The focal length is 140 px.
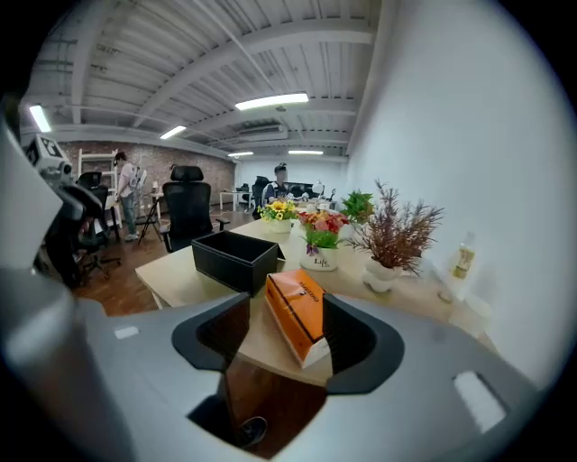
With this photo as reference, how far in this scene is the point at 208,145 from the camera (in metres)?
4.274

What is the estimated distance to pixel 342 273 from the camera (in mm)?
398

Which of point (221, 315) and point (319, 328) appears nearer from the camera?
point (221, 315)

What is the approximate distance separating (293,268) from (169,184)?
1.461 metres

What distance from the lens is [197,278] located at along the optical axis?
0.310 meters

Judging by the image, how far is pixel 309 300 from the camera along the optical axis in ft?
0.639

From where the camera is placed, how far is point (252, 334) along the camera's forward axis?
0.193 m

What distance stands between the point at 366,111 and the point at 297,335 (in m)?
3.080

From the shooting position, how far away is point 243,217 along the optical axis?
425.3 centimetres

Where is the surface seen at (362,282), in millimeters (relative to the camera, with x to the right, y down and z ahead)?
(219, 161, 353)

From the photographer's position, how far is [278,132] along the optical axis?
3.442 m

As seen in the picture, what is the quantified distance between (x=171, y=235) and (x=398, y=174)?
2.231 m

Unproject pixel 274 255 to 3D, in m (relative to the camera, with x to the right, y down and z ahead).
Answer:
(-0.038, 0.075, 0.358)

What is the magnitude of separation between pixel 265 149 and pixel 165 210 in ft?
14.501

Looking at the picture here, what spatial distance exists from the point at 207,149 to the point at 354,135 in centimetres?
498.1

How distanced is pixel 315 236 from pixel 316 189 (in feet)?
4.414

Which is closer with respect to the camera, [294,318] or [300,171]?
[294,318]

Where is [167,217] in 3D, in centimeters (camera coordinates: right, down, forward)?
(-376.2, -34.2, 336.9)

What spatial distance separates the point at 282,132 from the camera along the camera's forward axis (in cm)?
348.9

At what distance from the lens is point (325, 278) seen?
37.4 cm

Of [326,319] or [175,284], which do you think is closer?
[326,319]

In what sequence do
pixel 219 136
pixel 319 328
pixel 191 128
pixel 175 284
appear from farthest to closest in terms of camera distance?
1. pixel 219 136
2. pixel 191 128
3. pixel 175 284
4. pixel 319 328

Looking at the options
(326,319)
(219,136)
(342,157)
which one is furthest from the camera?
(342,157)
